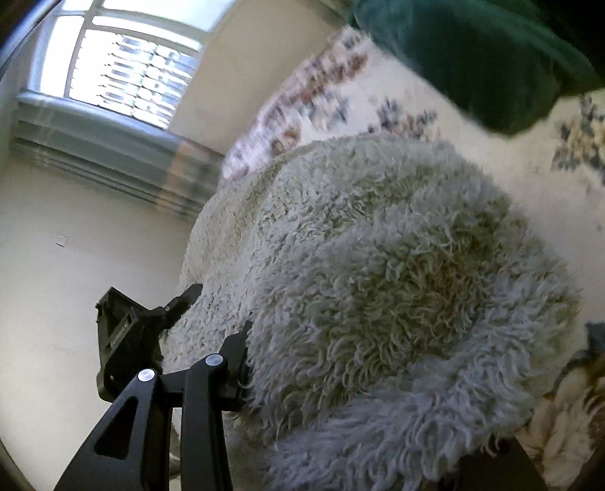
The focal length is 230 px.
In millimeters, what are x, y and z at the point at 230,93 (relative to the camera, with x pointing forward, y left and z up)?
(1031, 415, 926)

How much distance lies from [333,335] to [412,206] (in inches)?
2.27

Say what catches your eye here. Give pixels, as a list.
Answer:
- wall (75, 241)
- window (124, 72)

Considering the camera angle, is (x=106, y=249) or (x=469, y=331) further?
(x=106, y=249)

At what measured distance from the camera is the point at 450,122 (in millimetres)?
223

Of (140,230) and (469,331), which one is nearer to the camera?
(469,331)

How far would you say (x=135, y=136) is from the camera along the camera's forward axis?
1.055m

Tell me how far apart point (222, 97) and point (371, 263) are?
1.424m

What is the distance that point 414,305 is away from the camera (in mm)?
72

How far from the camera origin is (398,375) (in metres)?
0.066

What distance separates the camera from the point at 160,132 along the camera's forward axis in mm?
1131

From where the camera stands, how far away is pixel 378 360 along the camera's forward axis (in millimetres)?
69

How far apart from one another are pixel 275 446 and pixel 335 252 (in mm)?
81

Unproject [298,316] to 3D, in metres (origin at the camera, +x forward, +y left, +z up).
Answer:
(0.080, 0.002, -0.022)

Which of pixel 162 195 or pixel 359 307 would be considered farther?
pixel 162 195

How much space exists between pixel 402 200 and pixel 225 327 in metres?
0.103

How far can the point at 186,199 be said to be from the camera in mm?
1559

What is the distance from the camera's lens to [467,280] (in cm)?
6.8
